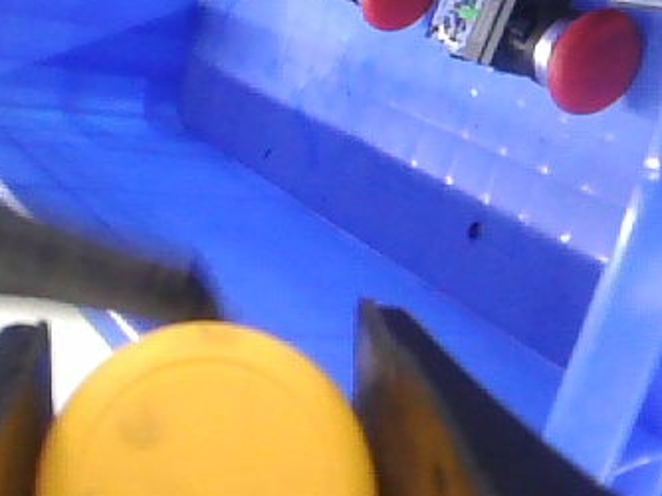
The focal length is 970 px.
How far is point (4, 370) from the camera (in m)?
0.099
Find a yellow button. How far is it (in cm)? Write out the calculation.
Pixel: (207, 487)
Endpoints: (40, 472), (371, 472)
Size in the image = 371 - 40 = 331 px
Actual size ≈ 3.3 cm
Distance from the camera = focal length * actual size / size in the image = 970 * 3.3 / 331 = 9.7 cm
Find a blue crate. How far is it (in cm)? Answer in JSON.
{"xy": [137, 76], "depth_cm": 55.4}
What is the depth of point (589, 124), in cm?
34.0
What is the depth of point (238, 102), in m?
0.521
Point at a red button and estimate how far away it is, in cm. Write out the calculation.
Pixel: (595, 64)
Endpoints: (555, 101), (633, 23)
Size in the image = sqrt((633 - 555)^2 + (101 - 23)^2) = 110 px
Actual size ≈ 3.5 cm
Distance from the camera = focal length * actual size / size in the image = 970 * 3.5 / 110 = 30.9 cm
